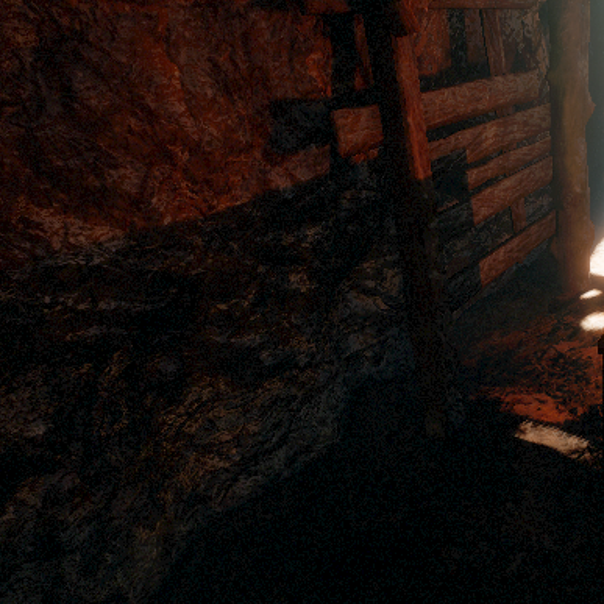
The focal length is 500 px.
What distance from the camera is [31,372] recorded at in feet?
8.16

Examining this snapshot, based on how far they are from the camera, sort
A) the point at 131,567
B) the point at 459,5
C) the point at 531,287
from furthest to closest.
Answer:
the point at 531,287
the point at 459,5
the point at 131,567

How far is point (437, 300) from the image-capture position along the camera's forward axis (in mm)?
3278

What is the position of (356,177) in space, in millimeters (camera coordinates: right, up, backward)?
(399, 879, -3558)

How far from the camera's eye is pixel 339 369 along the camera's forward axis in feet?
13.6

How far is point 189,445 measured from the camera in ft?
10.9

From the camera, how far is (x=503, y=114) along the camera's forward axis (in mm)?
4110

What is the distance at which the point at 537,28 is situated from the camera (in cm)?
520

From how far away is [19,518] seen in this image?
8.01 ft

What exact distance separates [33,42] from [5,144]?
42 centimetres

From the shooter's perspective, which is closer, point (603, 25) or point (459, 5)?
point (459, 5)

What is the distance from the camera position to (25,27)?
2.18 meters

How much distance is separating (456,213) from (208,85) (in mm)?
1969

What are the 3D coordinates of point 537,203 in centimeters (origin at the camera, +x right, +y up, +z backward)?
(289, 120, -589)

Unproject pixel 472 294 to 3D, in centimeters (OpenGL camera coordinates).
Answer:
(138, 6, -391)

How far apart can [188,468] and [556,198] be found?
4166mm

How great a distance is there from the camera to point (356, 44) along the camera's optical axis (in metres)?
3.11

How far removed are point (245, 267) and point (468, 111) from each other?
202 cm

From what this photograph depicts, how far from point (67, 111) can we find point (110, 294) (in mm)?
856

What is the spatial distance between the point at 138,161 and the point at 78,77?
1.32ft

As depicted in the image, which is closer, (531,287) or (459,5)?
(459,5)

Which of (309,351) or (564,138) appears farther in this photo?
(564,138)

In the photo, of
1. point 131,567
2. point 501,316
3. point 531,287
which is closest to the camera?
point 131,567
